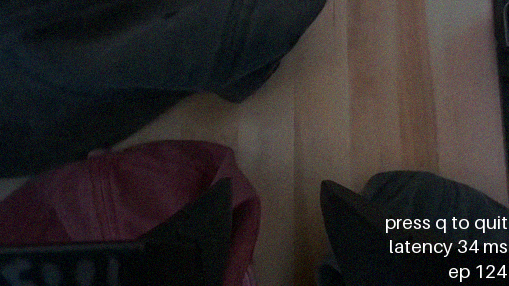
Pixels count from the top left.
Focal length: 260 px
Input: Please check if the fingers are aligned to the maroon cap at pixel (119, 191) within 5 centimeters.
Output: no
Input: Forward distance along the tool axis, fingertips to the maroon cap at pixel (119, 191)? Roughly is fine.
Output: about 5 centimeters
